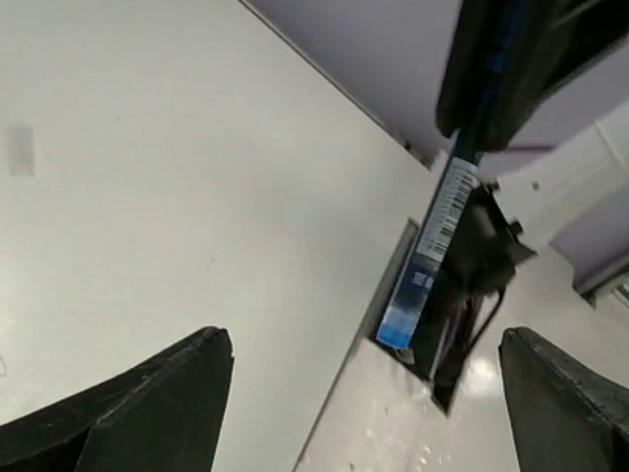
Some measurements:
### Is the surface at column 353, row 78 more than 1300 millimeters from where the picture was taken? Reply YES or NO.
NO

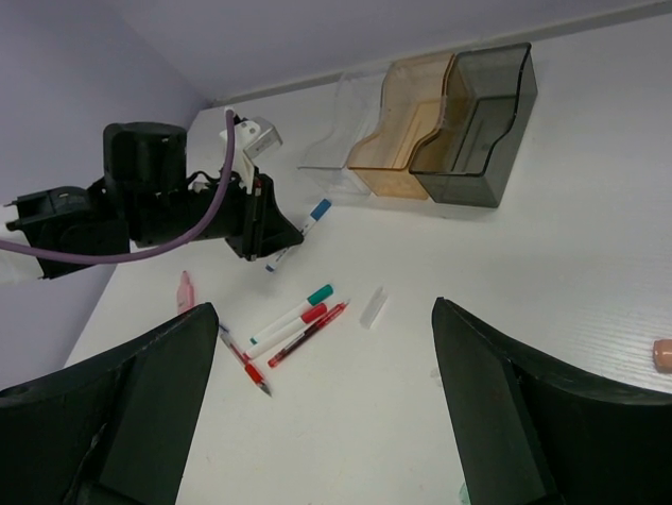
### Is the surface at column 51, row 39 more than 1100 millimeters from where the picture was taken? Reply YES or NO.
NO

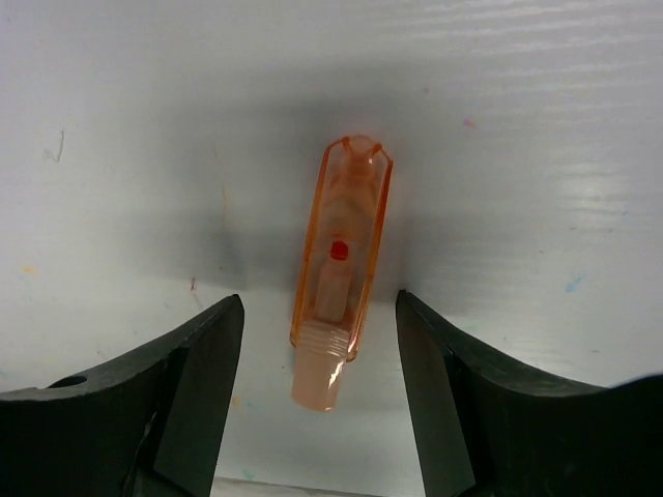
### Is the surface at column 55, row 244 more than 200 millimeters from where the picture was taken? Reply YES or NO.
NO

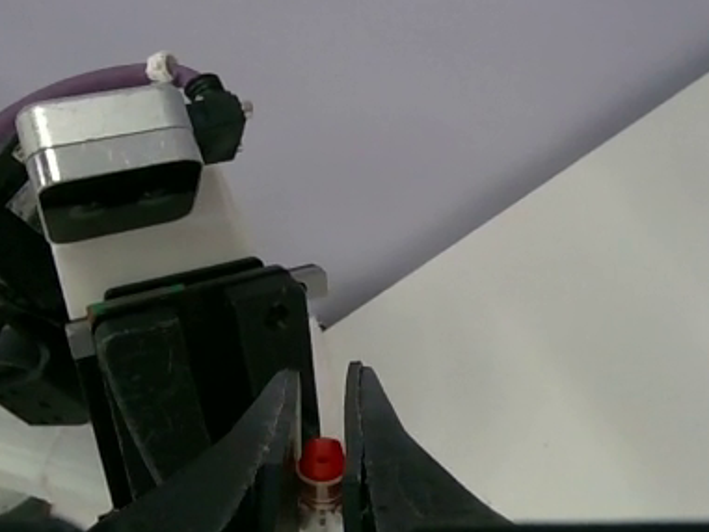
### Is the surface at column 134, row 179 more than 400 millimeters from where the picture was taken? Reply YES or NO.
NO

